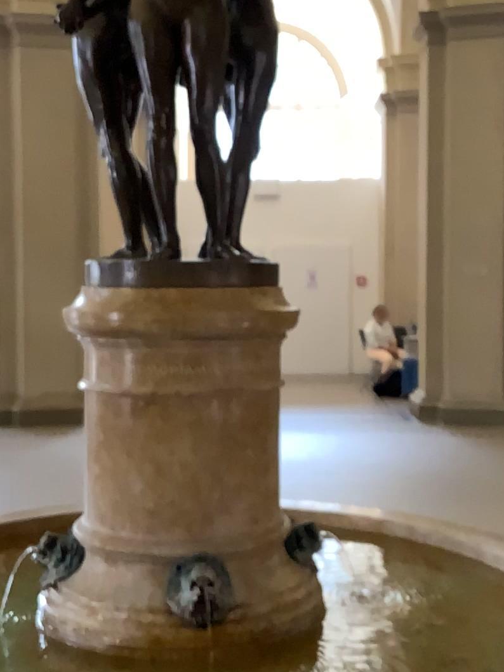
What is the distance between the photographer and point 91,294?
2.14m

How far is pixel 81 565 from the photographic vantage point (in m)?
2.23

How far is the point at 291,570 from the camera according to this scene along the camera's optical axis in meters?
2.29

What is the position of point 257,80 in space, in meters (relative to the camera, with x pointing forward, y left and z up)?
(2.33, -0.01, 0.59)

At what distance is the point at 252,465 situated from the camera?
2210mm

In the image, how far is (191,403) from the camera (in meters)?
2.13

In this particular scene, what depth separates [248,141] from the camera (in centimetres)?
234

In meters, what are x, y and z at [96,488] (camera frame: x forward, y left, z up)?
(2.19, 0.34, -0.33)

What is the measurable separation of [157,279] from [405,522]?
1280 millimetres

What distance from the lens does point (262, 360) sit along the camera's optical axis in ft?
7.20

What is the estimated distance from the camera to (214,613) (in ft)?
6.88

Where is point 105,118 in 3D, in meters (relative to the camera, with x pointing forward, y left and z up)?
(2.32, 0.33, 0.50)

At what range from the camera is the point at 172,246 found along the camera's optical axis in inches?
88.1
